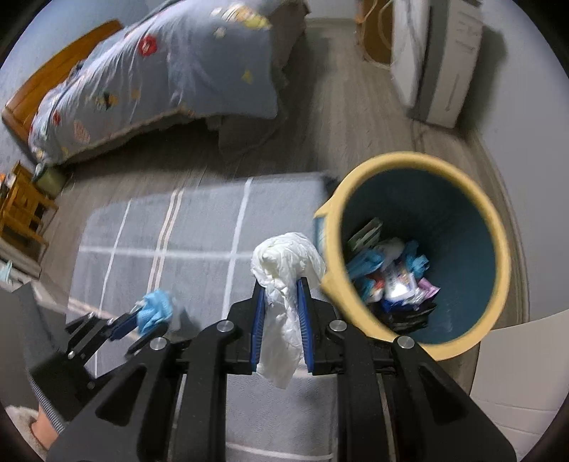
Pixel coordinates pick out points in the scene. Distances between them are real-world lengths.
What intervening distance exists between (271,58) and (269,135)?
29.6cm

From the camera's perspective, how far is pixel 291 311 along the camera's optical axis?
0.109 metres

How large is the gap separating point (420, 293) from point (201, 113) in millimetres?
655

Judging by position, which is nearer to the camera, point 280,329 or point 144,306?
point 280,329

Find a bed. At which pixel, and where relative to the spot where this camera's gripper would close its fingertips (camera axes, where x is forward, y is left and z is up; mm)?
(160, 71), offset (282, 337, 483)

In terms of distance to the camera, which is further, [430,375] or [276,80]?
[276,80]

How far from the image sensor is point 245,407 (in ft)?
0.598

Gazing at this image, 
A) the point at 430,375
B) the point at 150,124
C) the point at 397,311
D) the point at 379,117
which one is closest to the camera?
the point at 430,375

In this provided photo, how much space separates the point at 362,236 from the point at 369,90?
2.689 ft

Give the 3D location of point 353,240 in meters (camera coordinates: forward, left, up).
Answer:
(0.350, -0.119, -0.013)

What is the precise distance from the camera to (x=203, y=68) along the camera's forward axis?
1.287 ft

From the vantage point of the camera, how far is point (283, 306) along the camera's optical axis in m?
0.110

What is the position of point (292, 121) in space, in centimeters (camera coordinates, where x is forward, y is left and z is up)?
(72.4, -3.9, 40.4)

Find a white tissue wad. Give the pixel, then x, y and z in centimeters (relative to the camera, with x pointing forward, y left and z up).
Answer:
(285,263), at (11.0, -0.2, -1.6)

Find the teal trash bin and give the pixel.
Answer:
(498, 249)

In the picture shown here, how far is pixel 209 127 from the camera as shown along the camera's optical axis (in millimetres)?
556

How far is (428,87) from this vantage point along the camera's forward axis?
20.09 inches

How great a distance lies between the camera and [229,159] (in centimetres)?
67.7

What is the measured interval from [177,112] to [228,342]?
2.277 feet

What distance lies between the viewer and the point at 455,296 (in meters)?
0.261
